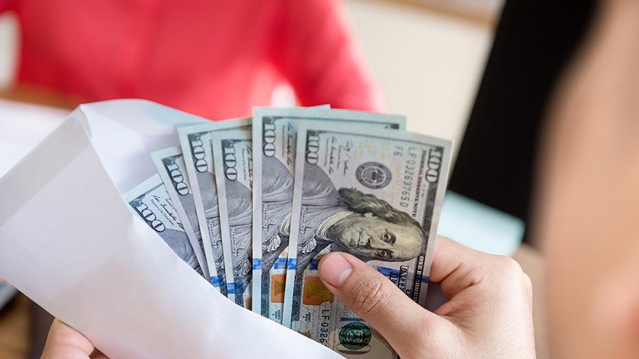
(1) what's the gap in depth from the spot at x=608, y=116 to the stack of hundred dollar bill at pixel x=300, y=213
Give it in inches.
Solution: 6.3
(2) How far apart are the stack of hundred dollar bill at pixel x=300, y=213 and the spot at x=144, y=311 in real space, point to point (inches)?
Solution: 3.2
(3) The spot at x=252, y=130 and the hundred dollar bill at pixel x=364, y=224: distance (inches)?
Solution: 2.6
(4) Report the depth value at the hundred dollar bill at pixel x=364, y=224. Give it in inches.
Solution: 18.8
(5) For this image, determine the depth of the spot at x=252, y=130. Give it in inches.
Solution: 18.2
